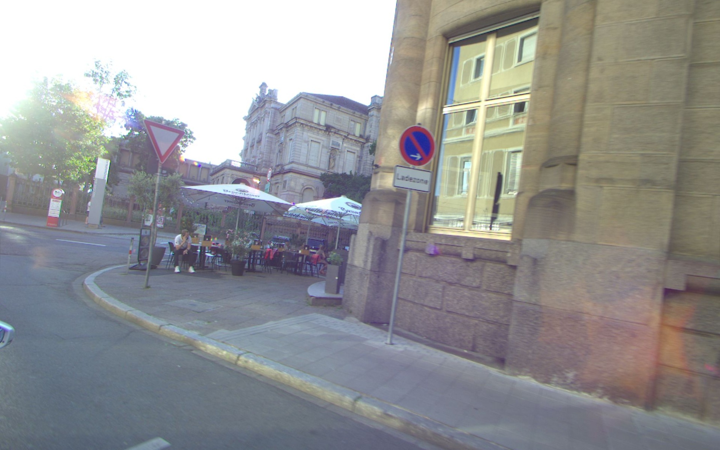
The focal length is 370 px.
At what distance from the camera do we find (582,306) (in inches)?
180

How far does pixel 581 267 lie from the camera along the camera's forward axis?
4627mm

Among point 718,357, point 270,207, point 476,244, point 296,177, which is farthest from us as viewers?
point 296,177

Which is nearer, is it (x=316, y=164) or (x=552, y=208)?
(x=552, y=208)

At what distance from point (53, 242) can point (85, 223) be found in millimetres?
16400

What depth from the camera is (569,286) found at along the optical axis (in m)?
4.68

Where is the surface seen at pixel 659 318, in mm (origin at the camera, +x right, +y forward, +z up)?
(3386, 4213, -912)

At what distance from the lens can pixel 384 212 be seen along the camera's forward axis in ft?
22.7

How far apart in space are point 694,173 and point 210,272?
1098 centimetres

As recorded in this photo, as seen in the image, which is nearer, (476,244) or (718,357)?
(718,357)

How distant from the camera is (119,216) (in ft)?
92.2

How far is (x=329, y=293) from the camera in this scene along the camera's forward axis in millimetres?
8178

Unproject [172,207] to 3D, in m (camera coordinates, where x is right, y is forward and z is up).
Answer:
(-6.00, 11.73, 0.85)

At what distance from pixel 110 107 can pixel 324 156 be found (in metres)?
28.4

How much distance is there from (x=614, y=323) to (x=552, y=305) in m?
0.67

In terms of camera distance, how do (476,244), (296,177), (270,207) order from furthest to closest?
(296,177)
(270,207)
(476,244)

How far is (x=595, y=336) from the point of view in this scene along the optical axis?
4.45m

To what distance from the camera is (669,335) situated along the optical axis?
13.9ft

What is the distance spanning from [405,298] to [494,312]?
1.59 meters

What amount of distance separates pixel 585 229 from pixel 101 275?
33.0 feet

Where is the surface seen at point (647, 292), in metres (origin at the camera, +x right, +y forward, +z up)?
(3.31, 4.29, -0.64)

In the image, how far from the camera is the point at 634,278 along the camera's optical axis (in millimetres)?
4358
